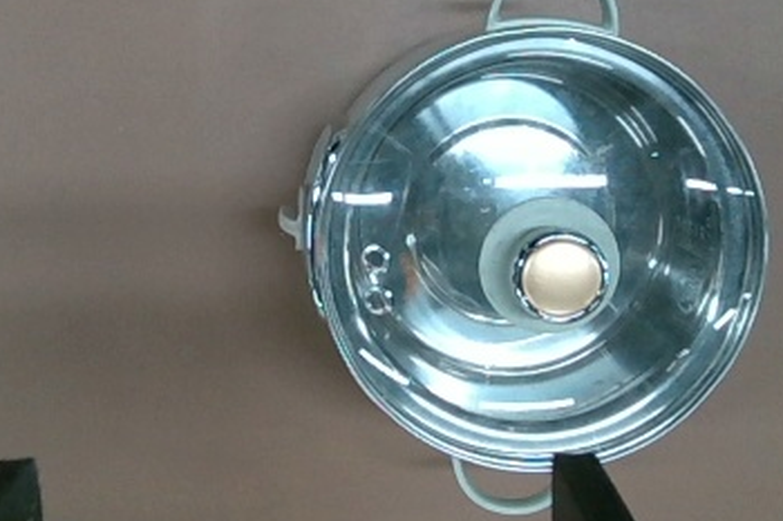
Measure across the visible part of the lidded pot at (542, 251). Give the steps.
Actual size ≈ 24.1 cm
Opposite edges: (370, 394), (703, 92)
Apparent size = sqrt((703 - 370)^2 + (394 - 92)^2) = 450 px
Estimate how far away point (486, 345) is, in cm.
50.5
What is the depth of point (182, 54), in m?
0.585
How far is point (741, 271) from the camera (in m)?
0.462
